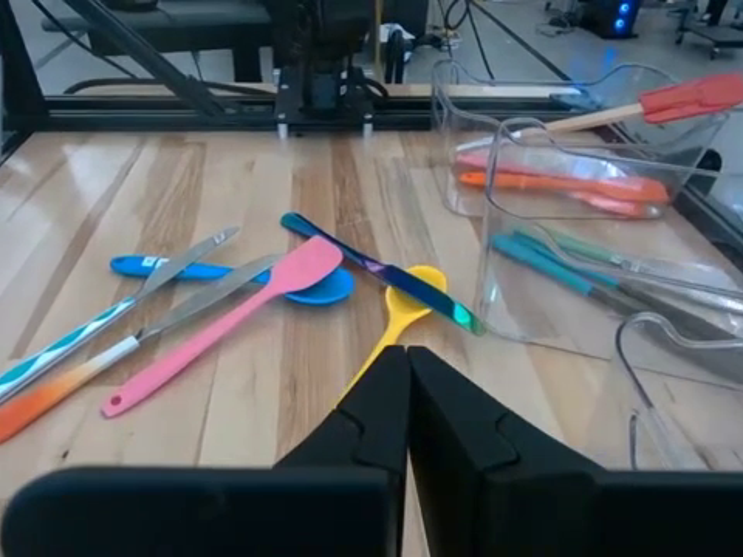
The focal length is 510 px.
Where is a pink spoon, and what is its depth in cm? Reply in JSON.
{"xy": [305, 265], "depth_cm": 40.1}
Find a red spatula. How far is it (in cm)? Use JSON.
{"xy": [715, 93], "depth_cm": 47.5}
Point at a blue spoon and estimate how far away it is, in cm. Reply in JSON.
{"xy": [133, 265], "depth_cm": 40.8}
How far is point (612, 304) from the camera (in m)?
0.406
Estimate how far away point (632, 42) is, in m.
4.168
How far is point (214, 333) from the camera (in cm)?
35.5
